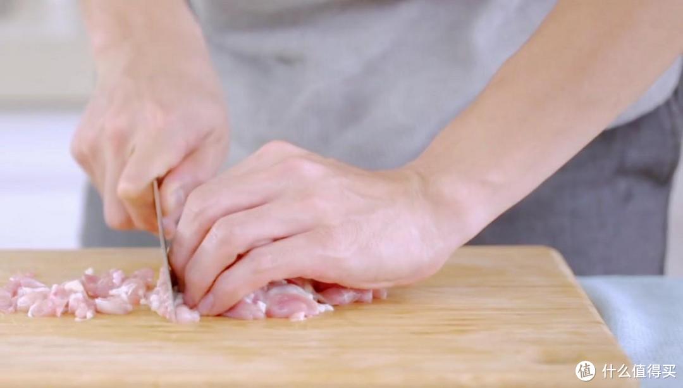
the diced chicken piece at <289, 301> span across (millimetres) = 17
the diced chicken piece at <289, 301> real-world length (millimetres) = 27
